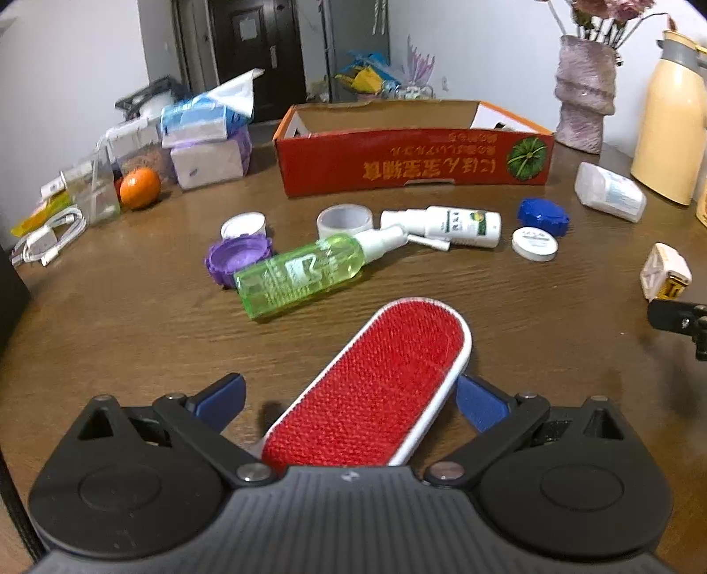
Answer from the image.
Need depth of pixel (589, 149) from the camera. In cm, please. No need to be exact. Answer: Approximately 49 cm
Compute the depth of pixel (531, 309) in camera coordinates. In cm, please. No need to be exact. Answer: Approximately 20 cm
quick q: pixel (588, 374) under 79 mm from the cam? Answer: Nope
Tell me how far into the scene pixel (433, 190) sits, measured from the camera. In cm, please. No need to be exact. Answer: Approximately 34 cm
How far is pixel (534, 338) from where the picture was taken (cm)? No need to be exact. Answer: Approximately 18 cm
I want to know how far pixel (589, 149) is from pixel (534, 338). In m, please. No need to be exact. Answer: Approximately 0.57 m
